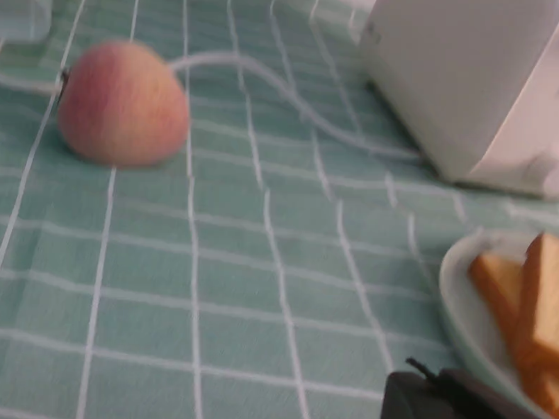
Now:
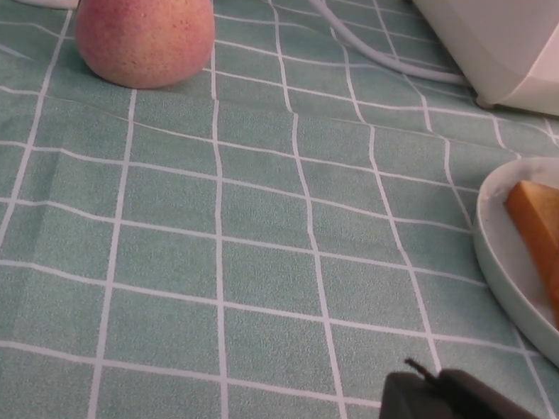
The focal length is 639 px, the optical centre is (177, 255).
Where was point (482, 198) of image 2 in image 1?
[444, 269]
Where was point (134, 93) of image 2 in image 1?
[113, 171]
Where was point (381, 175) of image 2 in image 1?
[349, 247]
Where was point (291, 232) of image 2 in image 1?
[264, 301]
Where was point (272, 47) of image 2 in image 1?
[244, 129]
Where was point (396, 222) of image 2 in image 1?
[365, 291]
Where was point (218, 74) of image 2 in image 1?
[193, 153]
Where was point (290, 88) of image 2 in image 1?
[262, 166]
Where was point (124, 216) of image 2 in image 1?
[103, 285]
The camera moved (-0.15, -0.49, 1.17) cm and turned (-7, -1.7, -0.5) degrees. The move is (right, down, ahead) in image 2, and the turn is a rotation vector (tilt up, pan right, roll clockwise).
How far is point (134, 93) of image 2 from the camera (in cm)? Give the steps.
Same point in image 1: (113, 171)
Lens distortion: small
Without the rotation = (113, 171) rotated by (7, 1.7, 0.5) degrees = (132, 90)
Disparity in y = 90 − 93 = -3 px, too small to triangulate
Estimated depth ≈ 34.5 cm
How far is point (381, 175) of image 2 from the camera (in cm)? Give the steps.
Same point in image 1: (349, 247)
Lens distortion: small
Without the rotation = (349, 247) rotated by (7, 1.7, 0.5) degrees = (372, 170)
Disparity in x = 372 − 381 = -9 px, too small to triangulate
Estimated depth ≈ 35.4 cm
